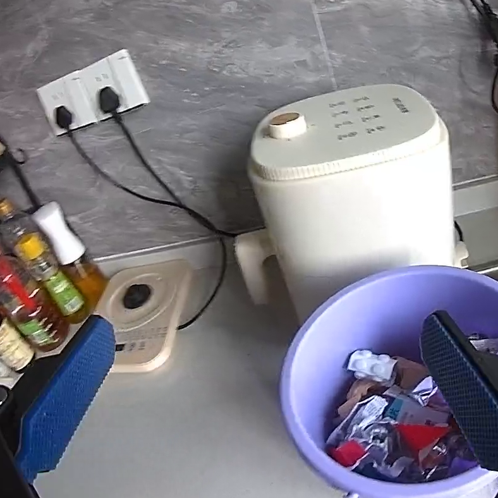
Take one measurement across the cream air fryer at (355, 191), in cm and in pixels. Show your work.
Actual size ≈ 18.4 cm
Edges: (265, 224), (449, 158)
Size in pixels = √((449 - 265)² + (224 - 158)²) = 195 px
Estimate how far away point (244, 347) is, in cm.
49.7
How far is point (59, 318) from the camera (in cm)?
60.4
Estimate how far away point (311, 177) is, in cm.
32.4
